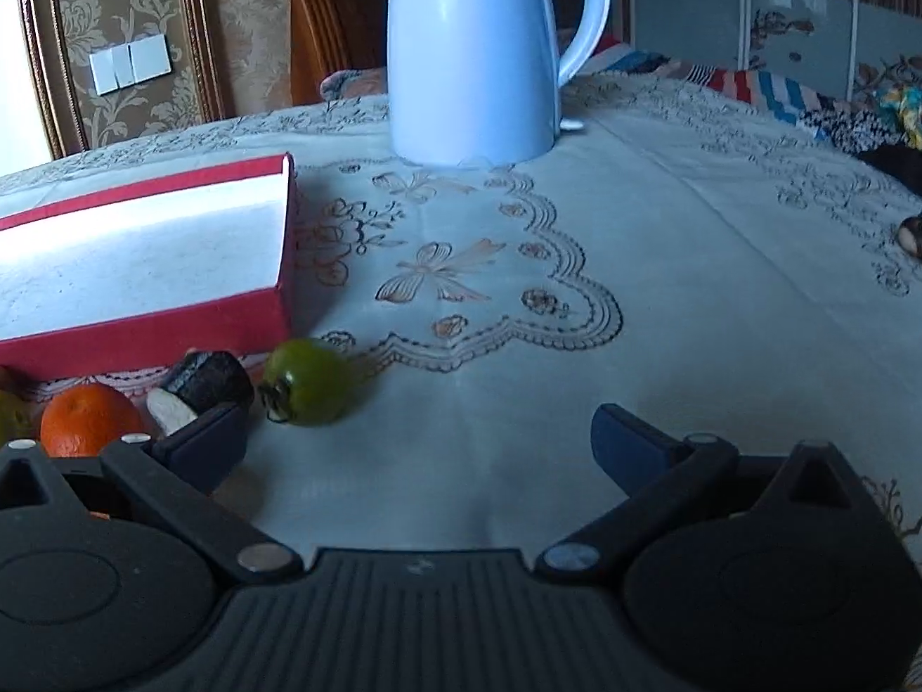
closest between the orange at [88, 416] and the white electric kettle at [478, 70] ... the orange
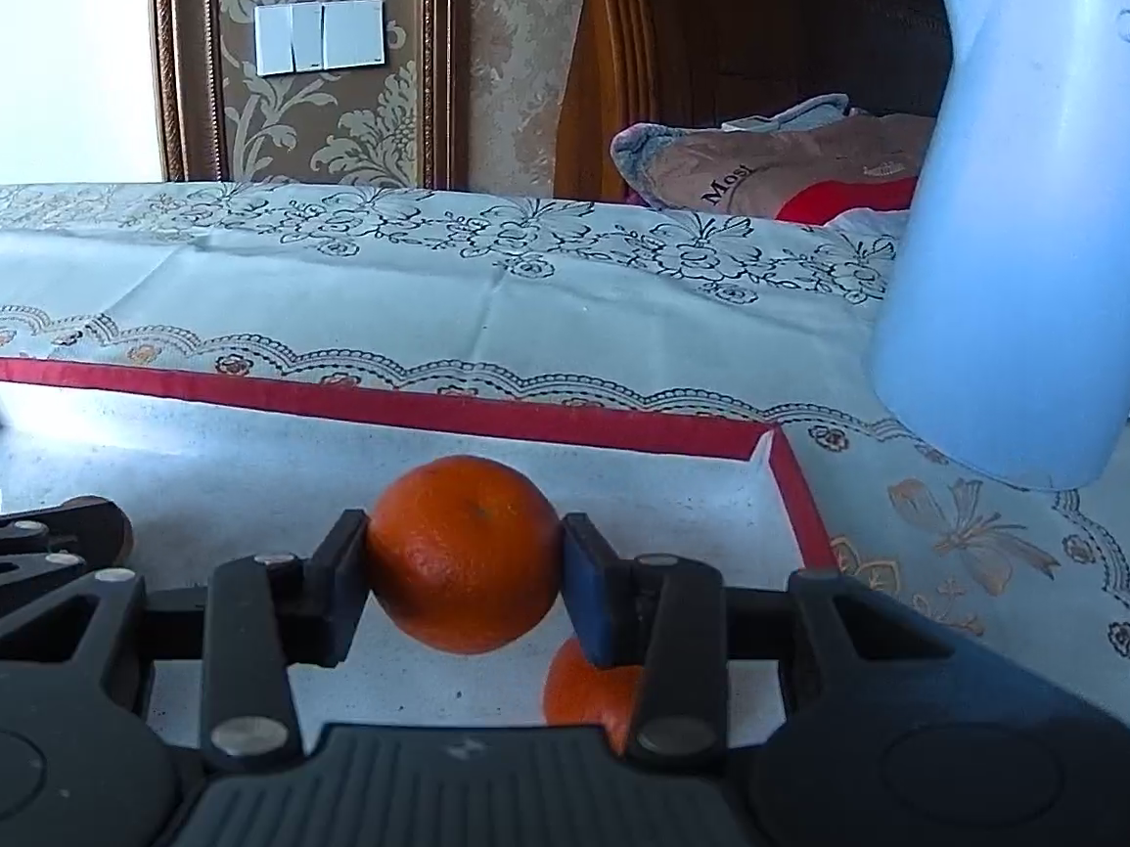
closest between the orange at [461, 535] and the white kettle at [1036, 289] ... the orange
